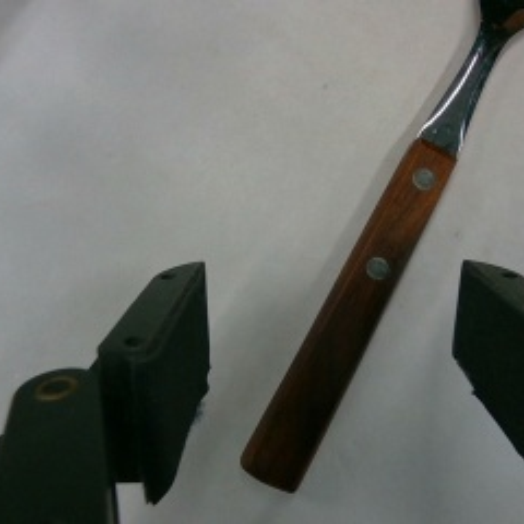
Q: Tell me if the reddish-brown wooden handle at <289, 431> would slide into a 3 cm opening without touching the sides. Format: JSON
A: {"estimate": true}
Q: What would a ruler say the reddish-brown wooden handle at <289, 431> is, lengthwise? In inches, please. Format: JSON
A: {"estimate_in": 3.8}
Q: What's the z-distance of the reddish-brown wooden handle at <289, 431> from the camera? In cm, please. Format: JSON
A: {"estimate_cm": 12.0}
